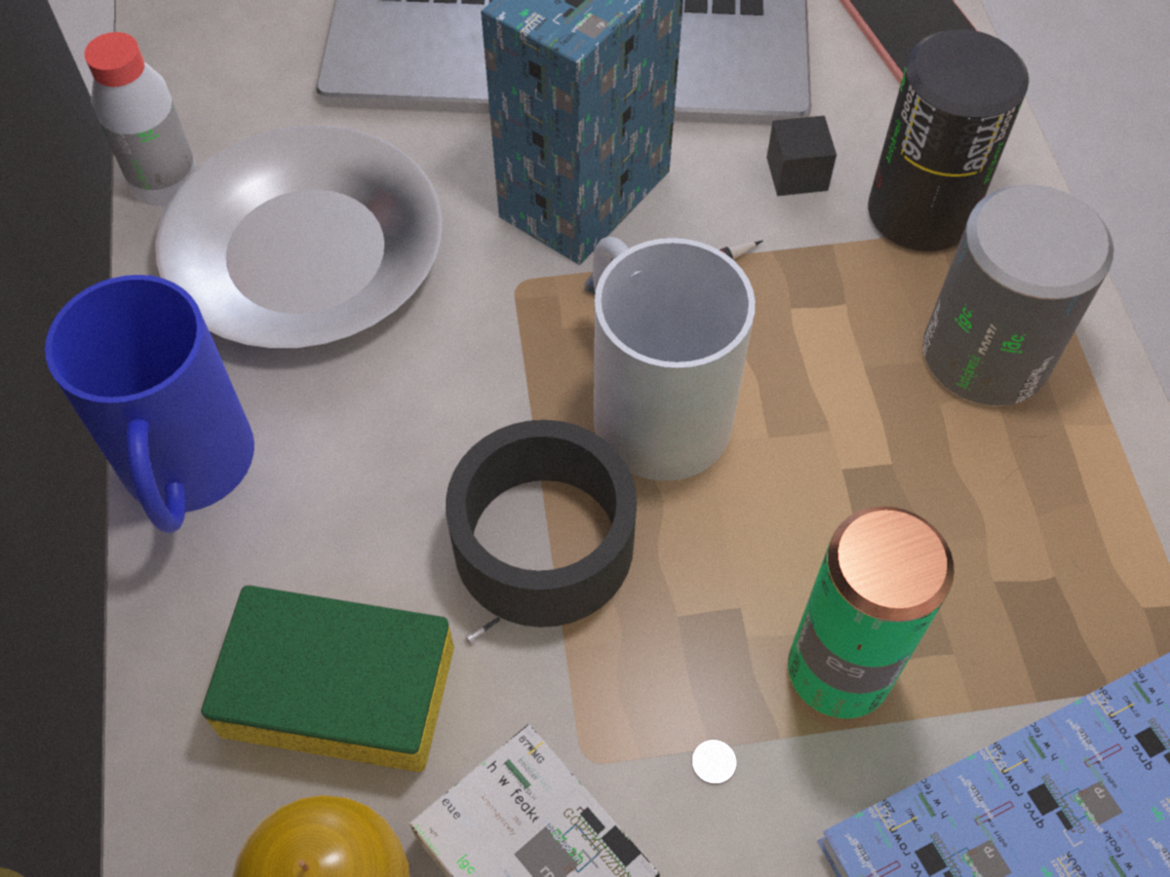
Comparing the can at (868,610) and the bottle at (137,119), the smaller distance from the camera belongs to the can.
The z-distance from the camera to the coin at (714,762) is 635 mm.
The range offset of the spot at pixel (781,2) beyond the mug at (674,324) is 173 mm.
The distance from the camera to the spot at pixel (688,339) is 726 mm.
The spot at pixel (952,724) is at a depth of 647 mm.
